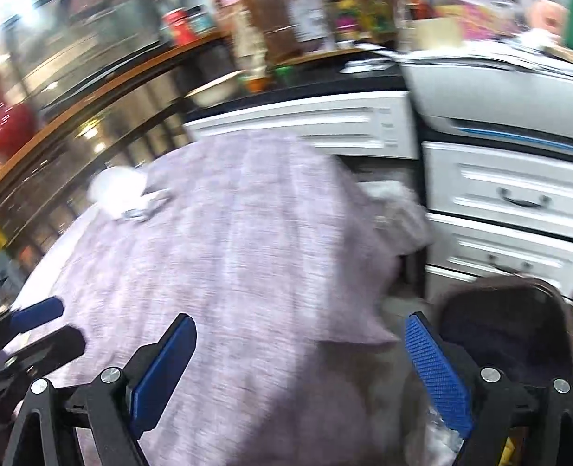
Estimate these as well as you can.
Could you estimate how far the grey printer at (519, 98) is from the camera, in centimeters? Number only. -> 28.9
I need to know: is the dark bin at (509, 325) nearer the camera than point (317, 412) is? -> No
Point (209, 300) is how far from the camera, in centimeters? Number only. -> 23.5
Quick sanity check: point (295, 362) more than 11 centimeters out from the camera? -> Yes
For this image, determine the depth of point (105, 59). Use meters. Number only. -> 0.820
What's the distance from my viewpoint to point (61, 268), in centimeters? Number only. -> 44.2
